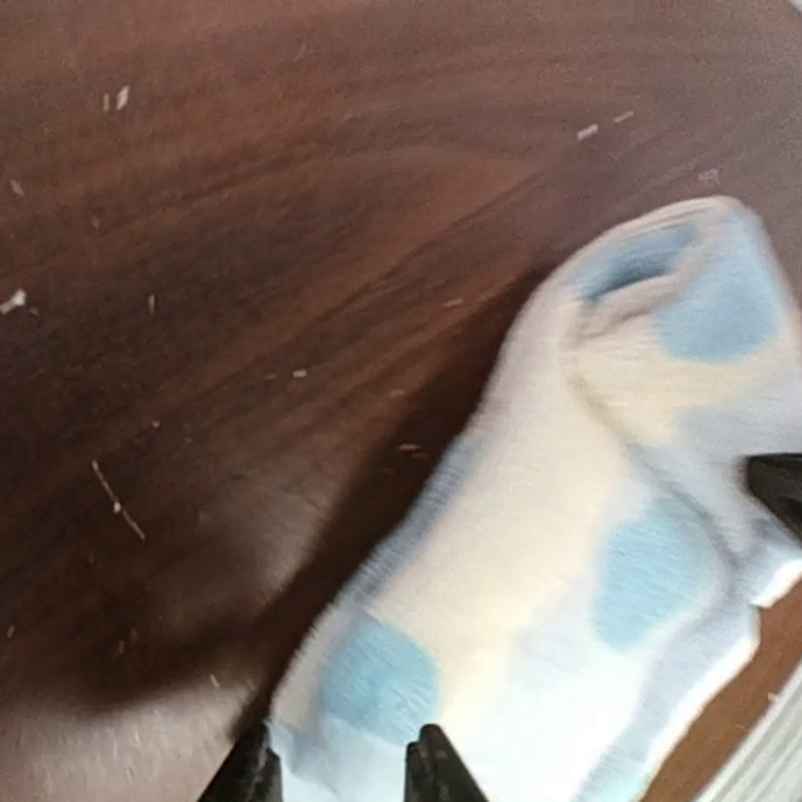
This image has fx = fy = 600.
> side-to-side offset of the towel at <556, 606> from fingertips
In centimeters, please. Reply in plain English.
The horizontal offset in the image from the tool tip to the towel at <556, 606> is 5.2 cm right.
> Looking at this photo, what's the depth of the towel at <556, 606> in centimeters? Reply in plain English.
The range from the camera to the towel at <556, 606> is 13.4 cm.
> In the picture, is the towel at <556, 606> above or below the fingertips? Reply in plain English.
The towel at <556, 606> appears above the fingertips in the picture.
